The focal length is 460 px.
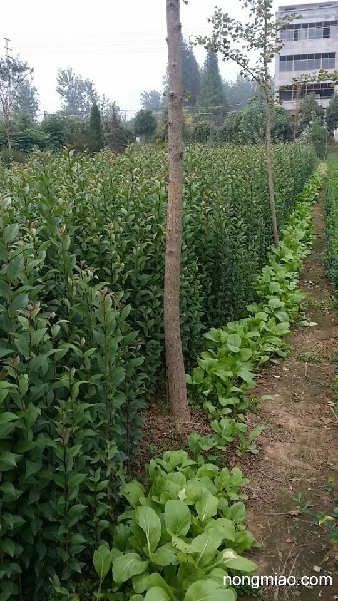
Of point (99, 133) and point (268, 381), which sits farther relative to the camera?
point (99, 133)

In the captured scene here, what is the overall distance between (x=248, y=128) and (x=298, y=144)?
10.6 metres

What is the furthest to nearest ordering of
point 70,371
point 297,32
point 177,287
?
point 297,32, point 177,287, point 70,371

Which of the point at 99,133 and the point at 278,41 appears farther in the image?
the point at 99,133

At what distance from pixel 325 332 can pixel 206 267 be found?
1.81 m

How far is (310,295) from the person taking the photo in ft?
22.0

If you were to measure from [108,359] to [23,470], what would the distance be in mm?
643

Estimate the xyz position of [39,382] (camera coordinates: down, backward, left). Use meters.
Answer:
(0.35, -1.96, 0.55)

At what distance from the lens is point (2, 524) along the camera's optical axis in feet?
5.84

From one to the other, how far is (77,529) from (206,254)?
3.03 m

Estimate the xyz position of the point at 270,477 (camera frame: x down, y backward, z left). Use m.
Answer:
(1.23, -3.20, -0.70)

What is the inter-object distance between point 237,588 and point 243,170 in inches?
227

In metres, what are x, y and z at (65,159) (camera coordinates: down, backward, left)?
(-1.61, -5.26, 1.18)

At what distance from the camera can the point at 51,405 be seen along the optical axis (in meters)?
2.08

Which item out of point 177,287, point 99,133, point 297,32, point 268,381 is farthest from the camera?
point 297,32

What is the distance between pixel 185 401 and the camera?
3.66 meters

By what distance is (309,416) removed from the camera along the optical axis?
3895mm

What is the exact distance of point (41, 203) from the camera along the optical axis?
2902 millimetres

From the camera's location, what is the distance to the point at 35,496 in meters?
1.89

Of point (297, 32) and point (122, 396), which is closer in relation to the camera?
point (122, 396)

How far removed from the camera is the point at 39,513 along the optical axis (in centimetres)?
198

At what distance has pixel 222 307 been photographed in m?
4.94

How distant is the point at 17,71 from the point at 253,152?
2724 centimetres
